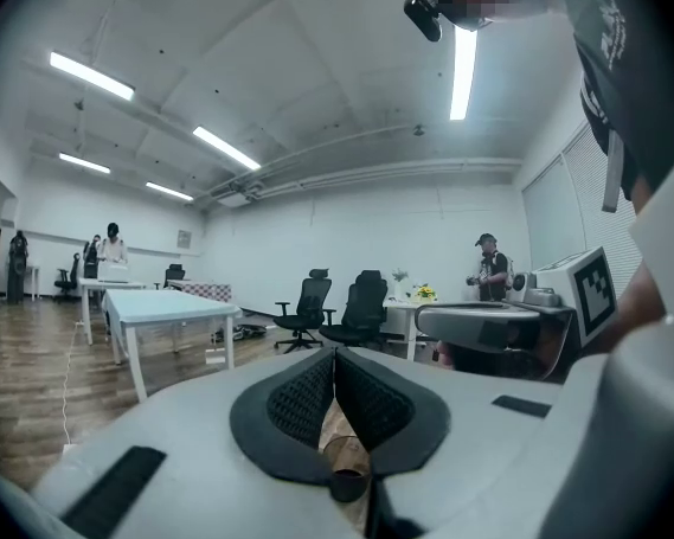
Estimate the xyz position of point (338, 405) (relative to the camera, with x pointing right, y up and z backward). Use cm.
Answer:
(1.3, -107.2, -122.2)

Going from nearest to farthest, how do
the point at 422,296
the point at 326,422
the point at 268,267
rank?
the point at 326,422 < the point at 422,296 < the point at 268,267

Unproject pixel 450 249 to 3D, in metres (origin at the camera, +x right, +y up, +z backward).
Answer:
(1.841, 0.312, -2.612)

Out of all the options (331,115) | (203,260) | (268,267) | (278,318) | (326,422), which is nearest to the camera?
(326,422)

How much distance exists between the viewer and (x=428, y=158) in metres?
2.78

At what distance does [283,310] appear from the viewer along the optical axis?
237.2cm

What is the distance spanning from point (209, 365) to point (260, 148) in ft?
12.94

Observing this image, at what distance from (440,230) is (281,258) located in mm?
3186

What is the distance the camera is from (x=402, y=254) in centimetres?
291.0

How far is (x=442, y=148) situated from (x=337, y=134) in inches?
79.28

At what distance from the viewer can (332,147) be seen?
2928mm

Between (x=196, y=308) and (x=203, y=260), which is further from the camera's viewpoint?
(x=203, y=260)

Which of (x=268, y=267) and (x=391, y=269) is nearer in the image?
(x=391, y=269)

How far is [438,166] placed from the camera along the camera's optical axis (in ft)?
7.37

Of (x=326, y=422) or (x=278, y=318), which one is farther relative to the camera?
(x=278, y=318)

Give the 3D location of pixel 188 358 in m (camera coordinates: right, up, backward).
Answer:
(-1.671, -1.034, -1.572)

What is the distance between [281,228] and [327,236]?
3.996ft

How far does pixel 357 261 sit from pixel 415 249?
1.02 metres

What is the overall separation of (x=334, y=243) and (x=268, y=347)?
213.8cm

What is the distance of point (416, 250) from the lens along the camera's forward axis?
9.256ft

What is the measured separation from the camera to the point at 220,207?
194.96 inches

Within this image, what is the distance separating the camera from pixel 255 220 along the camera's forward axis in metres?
4.27

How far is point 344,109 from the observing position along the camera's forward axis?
2.36m
